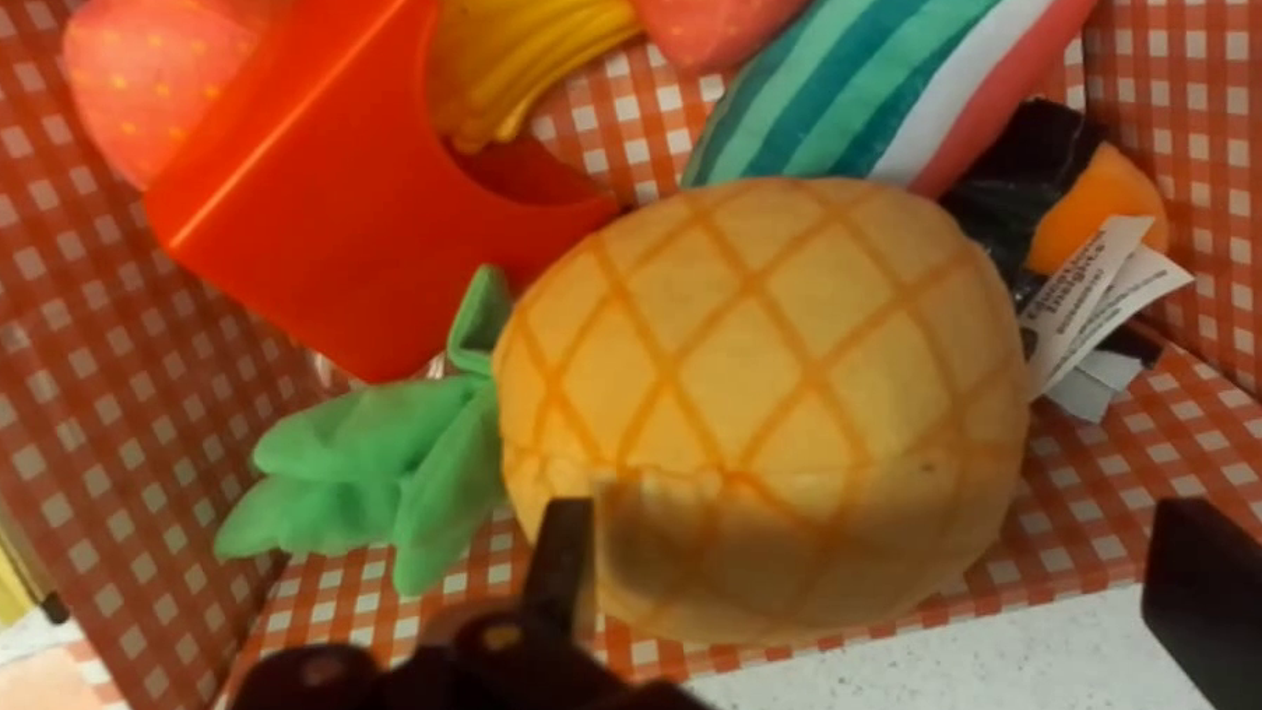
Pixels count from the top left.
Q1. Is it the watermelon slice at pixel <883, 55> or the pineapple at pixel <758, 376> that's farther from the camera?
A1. the watermelon slice

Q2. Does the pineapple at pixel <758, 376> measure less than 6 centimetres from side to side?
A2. no

